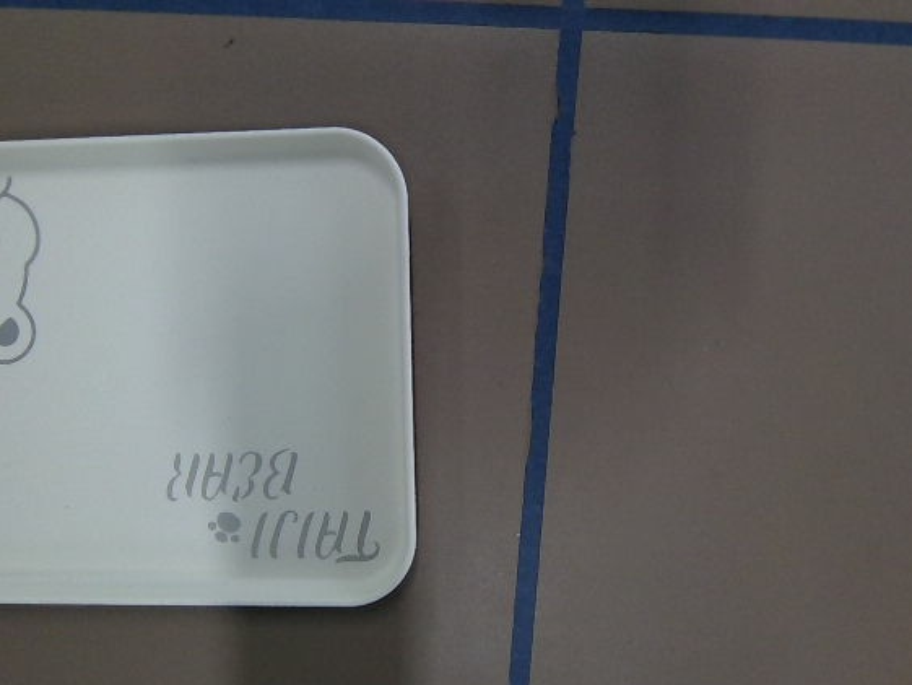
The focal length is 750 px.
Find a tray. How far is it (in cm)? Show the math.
Position in the image: (179, 342)
Edge pixels: (181, 135), (181, 604)
Apparent span = 604 − 135 = 469 px
True span ≈ 22.4 cm
Distance from the camera = focal length × true span ÷ apparent span = 750 × 22.4 ÷ 469 = 35.8 cm
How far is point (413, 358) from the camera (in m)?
0.36
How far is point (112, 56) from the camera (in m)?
0.36
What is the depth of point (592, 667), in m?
0.36
